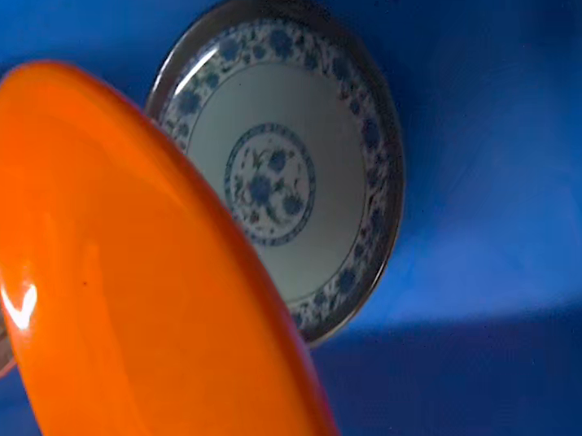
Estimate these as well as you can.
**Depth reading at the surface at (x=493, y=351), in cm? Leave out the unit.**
22.5

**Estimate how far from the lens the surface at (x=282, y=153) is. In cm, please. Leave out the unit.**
26.8

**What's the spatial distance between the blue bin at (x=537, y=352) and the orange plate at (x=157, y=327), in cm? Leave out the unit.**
15.9

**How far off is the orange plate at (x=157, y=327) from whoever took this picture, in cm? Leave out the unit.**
13.5

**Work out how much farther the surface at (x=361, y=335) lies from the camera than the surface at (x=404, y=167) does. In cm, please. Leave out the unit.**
4.5

